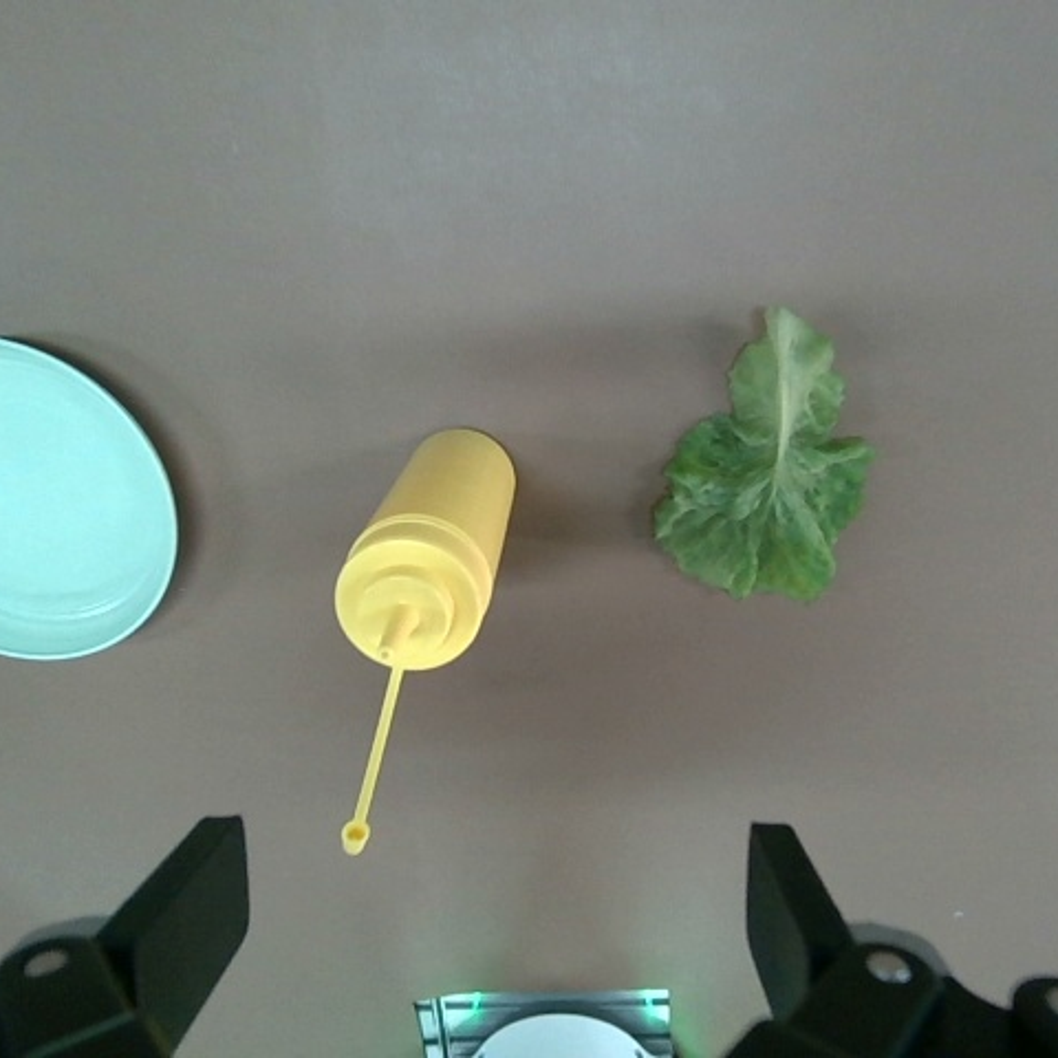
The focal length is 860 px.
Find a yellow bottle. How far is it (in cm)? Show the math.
Position in the image: (417, 574)
Endpoints: (336, 601), (447, 660)
Size in the image = √((447 − 336)² + (660 − 601)²) = 126 px
Real size ≈ 5.2 cm
Distance from the camera = focal length × real size / size in the image = 860 × 5.2 / 126 = 35.5 cm
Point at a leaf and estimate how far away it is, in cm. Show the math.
Position in the image: (761, 501)
Endpoints: (717, 585), (832, 355)
Size in the image = √((832 − 717)² + (585 − 355)²) = 257 px
Real size ≈ 14.8 cm
Distance from the camera = focal length × real size / size in the image = 860 × 14.8 / 257 = 49.5 cm
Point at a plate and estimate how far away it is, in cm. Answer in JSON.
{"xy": [12, 494], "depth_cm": 50.8}
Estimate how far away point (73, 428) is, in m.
0.49
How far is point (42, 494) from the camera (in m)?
0.51
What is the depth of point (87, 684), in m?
0.56
